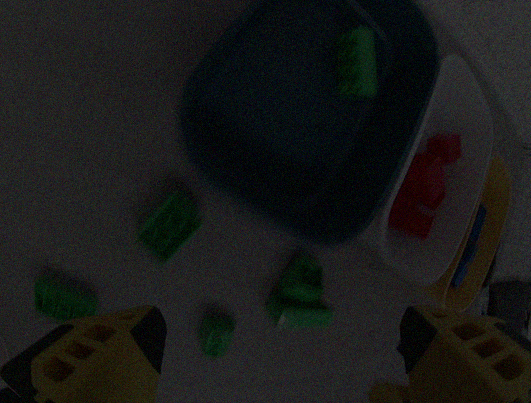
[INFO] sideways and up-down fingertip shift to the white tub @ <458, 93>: Right 231 mm; up 76 mm.
